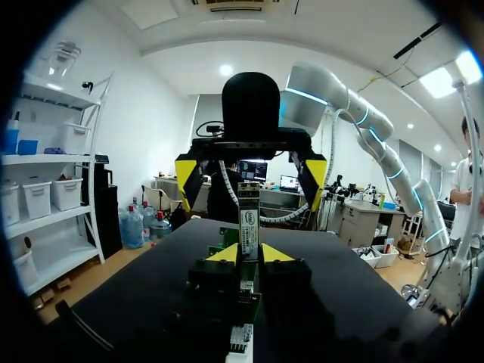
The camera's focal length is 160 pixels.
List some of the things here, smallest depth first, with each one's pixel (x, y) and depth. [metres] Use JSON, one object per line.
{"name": "white plastic bin", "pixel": [373, 262], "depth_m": 1.305}
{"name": "clear plastic container", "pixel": [132, 224], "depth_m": 1.348}
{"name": "clear plastic container", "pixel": [160, 228], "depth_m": 1.377}
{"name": "clear plastic container", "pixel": [148, 213], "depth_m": 1.607}
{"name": "white chair", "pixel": [158, 199], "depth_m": 1.835}
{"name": "laptop", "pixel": [287, 184], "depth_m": 2.797}
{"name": "white desk", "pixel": [274, 203], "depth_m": 2.935}

